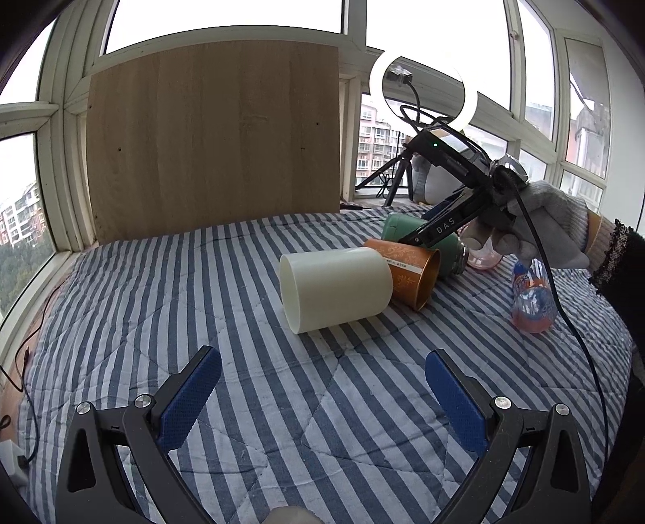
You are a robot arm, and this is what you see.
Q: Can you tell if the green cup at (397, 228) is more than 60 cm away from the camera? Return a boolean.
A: false
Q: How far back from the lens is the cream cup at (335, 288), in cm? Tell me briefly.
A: Roughly 20.7 cm from the viewpoint.
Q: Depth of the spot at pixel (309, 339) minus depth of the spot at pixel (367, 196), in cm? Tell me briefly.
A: About -44.9 cm.
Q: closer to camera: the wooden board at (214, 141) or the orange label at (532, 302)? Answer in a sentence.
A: It looks like the orange label is nearer.
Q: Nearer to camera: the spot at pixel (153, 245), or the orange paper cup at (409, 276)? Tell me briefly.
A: The orange paper cup at (409, 276).
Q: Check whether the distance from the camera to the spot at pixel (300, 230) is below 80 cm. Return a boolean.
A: true
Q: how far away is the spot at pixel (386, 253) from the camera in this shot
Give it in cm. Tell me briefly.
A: Maybe 27.0 cm.
